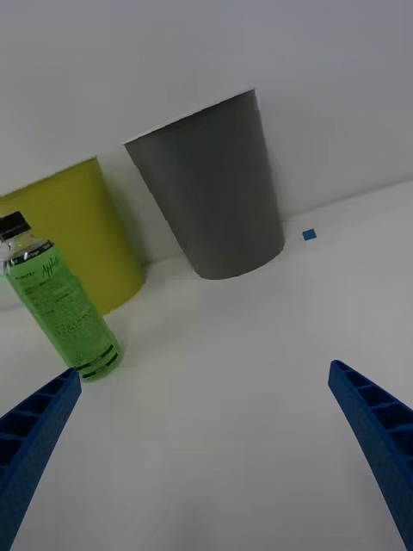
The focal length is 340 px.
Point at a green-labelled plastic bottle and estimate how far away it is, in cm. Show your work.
Pixel: (42, 278)
Opposite edges: (30, 311), (78, 279)
Span in pixels = sqrt((78 - 30)^2 + (311 - 279)^2) = 58 px
Real span ≈ 5.9 cm
Depth = focal length * real span / span in pixels = 340 * 5.9 / 58 = 34.6 cm
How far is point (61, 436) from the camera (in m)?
0.340
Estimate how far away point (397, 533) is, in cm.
17.7
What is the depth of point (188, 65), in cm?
53.8
